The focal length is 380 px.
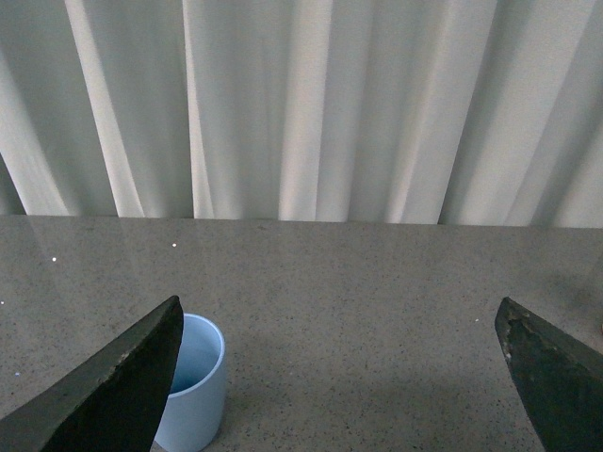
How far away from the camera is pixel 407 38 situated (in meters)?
0.518

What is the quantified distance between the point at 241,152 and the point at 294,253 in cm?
18.3

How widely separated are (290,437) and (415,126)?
1.498 feet

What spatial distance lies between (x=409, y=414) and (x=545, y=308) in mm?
268

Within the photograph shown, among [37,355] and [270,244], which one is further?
[270,244]

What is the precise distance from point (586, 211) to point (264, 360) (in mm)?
618

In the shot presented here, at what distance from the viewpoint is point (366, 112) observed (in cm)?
57.2

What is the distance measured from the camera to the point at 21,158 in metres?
0.591

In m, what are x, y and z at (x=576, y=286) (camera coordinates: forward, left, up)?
(0.534, -0.394, -0.079)

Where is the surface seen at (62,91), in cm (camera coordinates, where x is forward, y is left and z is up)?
(56.1, 35.9, 21.0)

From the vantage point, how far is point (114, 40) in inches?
19.45

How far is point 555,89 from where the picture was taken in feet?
1.711

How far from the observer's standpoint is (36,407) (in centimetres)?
6.2

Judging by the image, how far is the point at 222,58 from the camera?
0.513 m

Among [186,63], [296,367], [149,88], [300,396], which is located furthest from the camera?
[149,88]

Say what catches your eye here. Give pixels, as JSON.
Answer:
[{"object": "blue cup", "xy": [193, 386]}]

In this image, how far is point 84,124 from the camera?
589mm

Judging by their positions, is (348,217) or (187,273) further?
(348,217)
